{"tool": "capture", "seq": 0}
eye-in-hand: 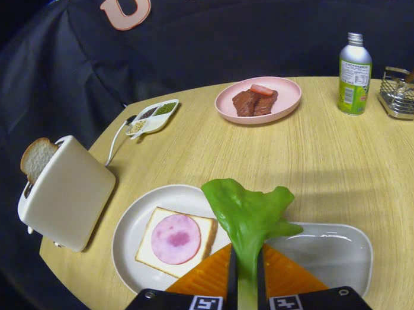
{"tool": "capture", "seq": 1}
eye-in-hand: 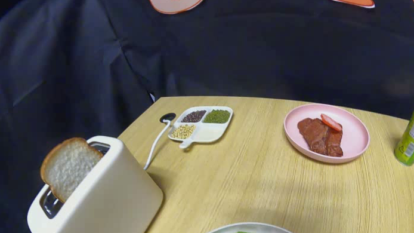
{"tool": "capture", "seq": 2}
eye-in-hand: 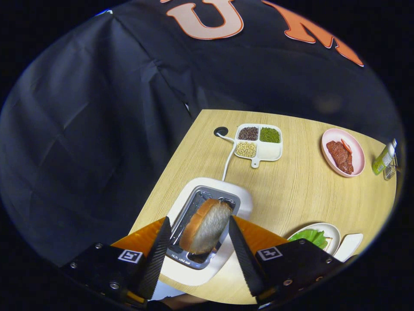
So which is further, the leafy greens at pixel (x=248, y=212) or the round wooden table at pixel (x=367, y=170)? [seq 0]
the round wooden table

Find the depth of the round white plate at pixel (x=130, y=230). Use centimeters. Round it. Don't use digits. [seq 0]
twenty-eight centimetres

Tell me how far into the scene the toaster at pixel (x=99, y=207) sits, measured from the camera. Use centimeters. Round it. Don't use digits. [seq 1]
twenty-one centimetres

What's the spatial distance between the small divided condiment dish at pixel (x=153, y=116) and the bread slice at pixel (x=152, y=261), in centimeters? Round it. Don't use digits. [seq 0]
forty-seven centimetres

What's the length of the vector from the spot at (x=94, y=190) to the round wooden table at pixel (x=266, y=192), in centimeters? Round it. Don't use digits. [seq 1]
twenty-eight centimetres

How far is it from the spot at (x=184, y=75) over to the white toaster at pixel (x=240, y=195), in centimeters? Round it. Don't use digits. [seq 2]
eighty-one centimetres

